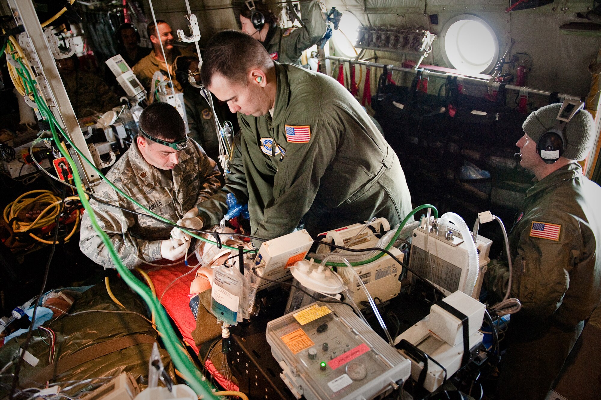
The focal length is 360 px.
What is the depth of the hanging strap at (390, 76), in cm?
503.9
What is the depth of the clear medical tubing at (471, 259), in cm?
142.8
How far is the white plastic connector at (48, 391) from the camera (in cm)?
121.2
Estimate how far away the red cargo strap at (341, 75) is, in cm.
582.0
